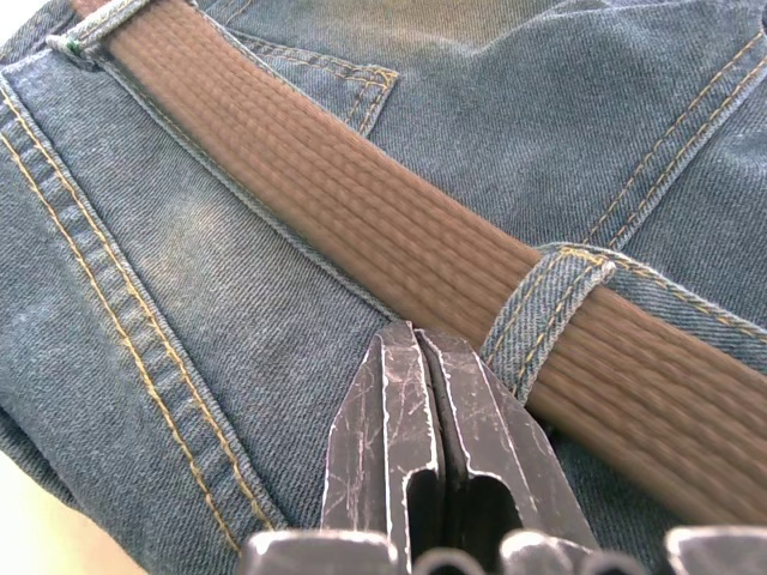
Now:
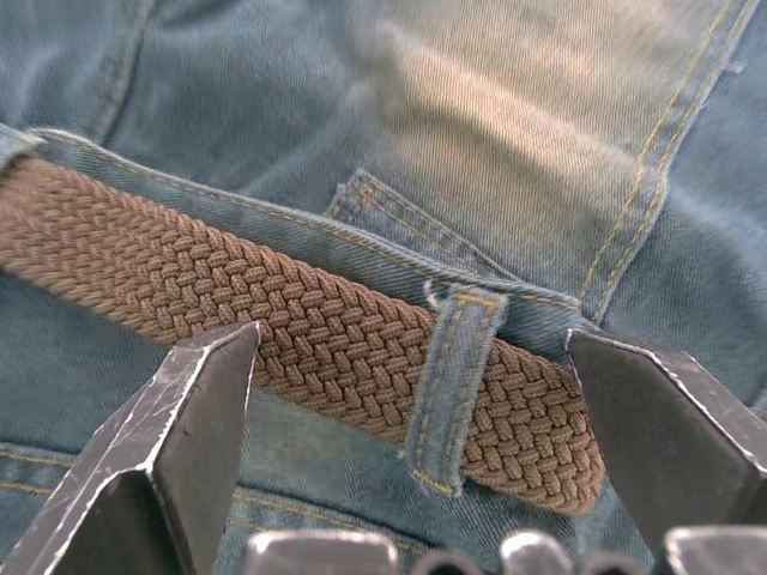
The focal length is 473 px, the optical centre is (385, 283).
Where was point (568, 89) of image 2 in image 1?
out of view
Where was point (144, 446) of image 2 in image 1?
on the gripper
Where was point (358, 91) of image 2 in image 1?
out of view
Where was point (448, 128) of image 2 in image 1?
out of view
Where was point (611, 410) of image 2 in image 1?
on the gripper
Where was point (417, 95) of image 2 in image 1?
out of view
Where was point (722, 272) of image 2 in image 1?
out of view
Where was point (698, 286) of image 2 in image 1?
out of view
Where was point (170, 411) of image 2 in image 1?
on the gripper
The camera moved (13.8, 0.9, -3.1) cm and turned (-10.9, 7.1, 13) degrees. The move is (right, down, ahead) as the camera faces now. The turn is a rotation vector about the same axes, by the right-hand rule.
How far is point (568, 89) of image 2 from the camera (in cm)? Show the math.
In image 1: out of view, so can't triangulate
Depth ≈ 15.4 cm
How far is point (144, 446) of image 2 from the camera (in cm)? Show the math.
In image 1: it moves with the camera, so can't triangulate
Depth ≈ 6.0 cm
